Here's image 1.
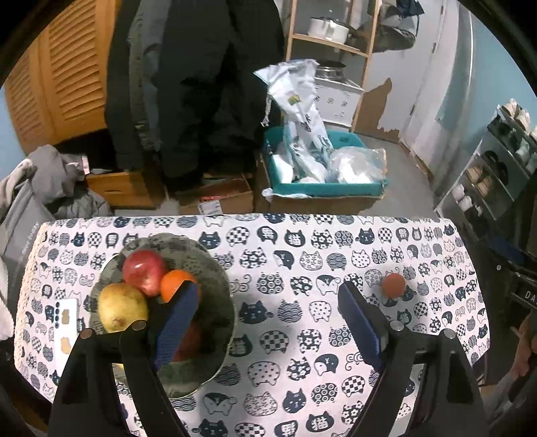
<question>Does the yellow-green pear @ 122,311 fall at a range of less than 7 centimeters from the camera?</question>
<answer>no</answer>
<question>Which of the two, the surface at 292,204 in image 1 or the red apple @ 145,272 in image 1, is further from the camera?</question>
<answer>surface at 292,204 in image 1</answer>
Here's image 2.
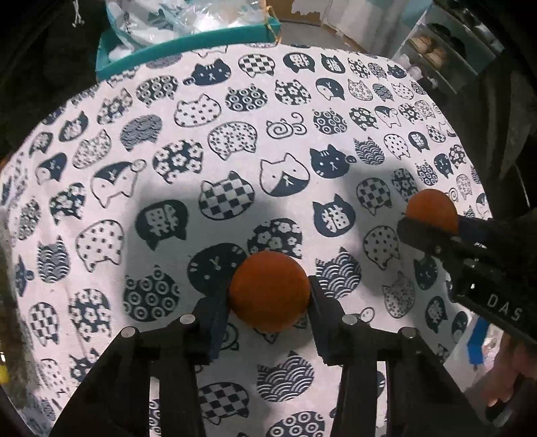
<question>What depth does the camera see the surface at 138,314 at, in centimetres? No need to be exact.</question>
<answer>11</answer>
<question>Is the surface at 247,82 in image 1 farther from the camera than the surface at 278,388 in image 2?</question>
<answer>yes</answer>
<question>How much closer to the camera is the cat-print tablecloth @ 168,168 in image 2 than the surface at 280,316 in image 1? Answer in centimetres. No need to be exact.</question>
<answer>13</answer>
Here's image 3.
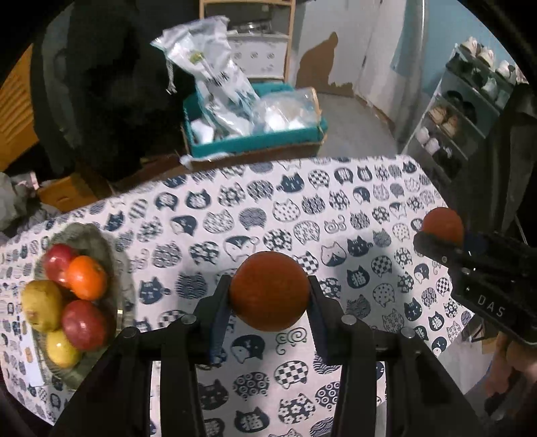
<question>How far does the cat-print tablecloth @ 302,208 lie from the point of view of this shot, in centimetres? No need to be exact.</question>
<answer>32</answer>
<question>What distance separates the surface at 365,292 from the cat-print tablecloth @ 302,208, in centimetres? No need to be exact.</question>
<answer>16</answer>
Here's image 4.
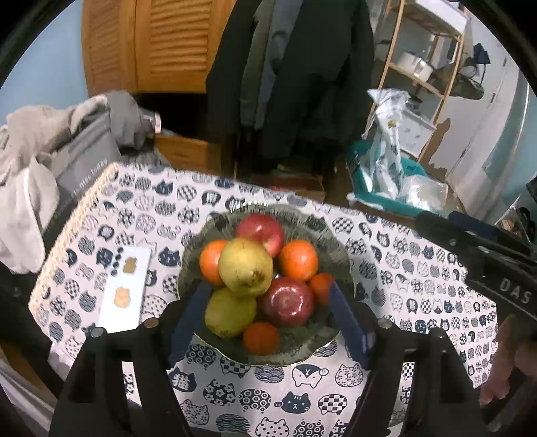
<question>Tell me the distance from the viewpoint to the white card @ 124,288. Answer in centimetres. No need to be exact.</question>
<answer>25</answer>
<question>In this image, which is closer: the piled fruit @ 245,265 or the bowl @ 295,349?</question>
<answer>piled fruit</answer>
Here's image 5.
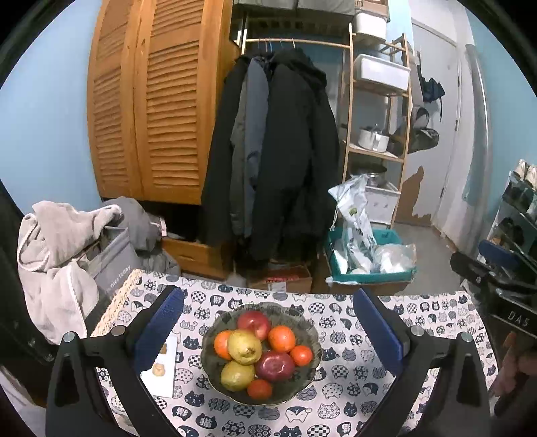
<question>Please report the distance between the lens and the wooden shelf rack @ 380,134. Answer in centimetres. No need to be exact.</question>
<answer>73</answer>
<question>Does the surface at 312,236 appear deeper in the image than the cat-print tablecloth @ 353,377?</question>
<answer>yes</answer>
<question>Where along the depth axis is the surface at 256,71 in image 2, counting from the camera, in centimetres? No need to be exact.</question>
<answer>17</answer>
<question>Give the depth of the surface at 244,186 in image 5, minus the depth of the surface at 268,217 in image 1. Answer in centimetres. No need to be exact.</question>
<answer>28</answer>
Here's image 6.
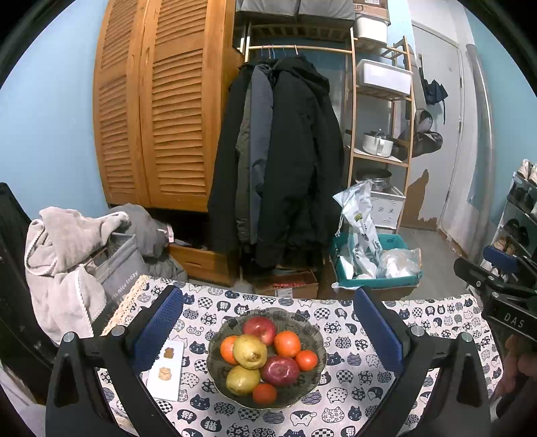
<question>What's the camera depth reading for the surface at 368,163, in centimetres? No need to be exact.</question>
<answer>101</answer>
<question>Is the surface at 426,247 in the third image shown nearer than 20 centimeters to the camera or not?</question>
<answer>yes</answer>
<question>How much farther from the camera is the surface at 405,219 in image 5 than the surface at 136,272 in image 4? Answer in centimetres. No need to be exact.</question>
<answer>139</answer>
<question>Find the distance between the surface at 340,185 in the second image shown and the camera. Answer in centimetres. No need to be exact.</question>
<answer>17</answer>
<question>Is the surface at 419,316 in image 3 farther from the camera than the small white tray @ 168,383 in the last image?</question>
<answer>no</answer>
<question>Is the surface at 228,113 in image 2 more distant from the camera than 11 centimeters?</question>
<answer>yes</answer>
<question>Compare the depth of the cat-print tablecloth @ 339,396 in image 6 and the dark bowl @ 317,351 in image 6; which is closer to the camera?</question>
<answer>cat-print tablecloth</answer>
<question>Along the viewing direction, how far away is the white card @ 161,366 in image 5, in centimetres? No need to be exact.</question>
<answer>32</answer>
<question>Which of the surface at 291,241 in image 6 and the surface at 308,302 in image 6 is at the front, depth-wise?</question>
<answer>surface at 308,302 in image 6</answer>
